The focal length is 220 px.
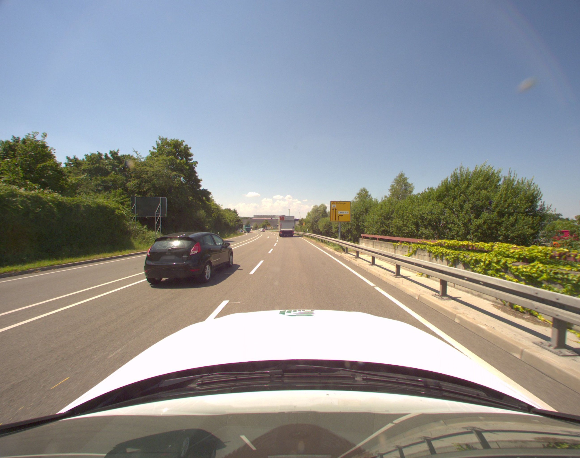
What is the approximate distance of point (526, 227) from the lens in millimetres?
12683

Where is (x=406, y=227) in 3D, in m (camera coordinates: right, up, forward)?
(10.92, 0.04, 20.98)

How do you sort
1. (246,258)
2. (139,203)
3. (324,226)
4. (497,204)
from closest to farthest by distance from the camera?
(246,258) → (497,204) → (139,203) → (324,226)

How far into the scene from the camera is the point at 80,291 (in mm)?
5427

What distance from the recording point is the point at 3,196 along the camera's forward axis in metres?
9.25

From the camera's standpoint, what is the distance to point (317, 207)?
6977 centimetres

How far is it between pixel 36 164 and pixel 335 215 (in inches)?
865

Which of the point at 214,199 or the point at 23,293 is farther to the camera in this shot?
the point at 214,199

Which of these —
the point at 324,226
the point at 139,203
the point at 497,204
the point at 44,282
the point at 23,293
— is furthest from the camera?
the point at 324,226

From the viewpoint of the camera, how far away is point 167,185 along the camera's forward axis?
2585 cm

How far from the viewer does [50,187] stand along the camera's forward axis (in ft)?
48.8

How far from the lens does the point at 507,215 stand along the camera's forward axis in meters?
14.3

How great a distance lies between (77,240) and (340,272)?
1477 cm

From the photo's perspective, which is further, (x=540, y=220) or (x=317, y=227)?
(x=317, y=227)

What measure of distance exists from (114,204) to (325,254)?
576 inches

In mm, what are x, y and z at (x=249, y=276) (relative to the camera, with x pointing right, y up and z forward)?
(-1424, -1561, 7001)

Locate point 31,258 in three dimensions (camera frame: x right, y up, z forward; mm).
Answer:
(-11561, -1333, 9565)

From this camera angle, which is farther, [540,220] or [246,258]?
[540,220]

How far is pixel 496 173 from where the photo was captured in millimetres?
15288

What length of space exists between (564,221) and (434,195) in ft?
23.1

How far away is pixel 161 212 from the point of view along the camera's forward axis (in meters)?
19.6

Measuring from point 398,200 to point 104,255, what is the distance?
2906 cm

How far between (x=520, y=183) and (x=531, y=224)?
364cm
